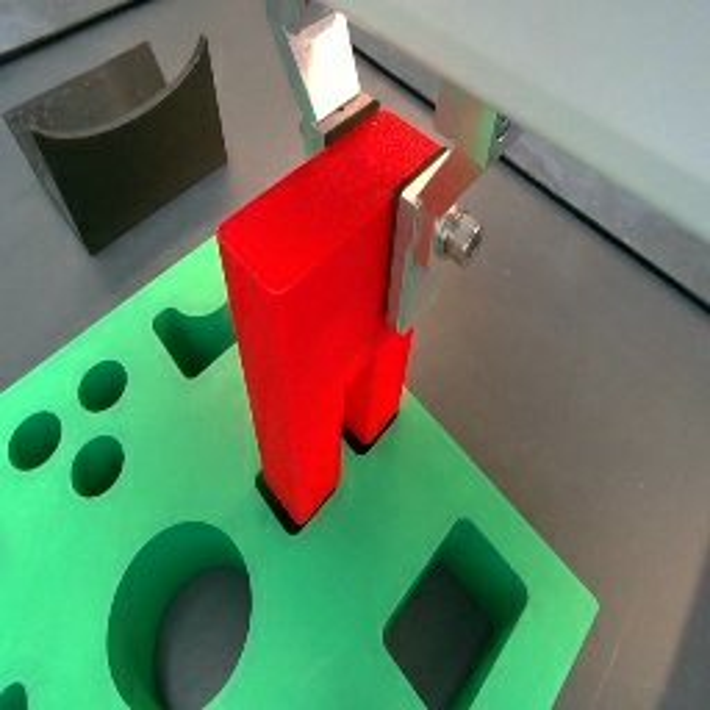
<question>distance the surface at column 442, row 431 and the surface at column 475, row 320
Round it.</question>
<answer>11 cm.</answer>
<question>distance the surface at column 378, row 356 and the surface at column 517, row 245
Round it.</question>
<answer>21 cm.</answer>
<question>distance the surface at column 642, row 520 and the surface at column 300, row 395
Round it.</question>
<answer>21 cm.</answer>
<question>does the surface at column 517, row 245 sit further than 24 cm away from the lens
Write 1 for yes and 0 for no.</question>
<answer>1</answer>
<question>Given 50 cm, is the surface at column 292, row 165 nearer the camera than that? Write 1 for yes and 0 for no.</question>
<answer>1</answer>
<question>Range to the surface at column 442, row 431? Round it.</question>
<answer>20 cm.</answer>
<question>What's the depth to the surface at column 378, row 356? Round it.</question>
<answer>16 cm.</answer>
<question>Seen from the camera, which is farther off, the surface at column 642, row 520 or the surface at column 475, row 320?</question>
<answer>The surface at column 475, row 320.</answer>
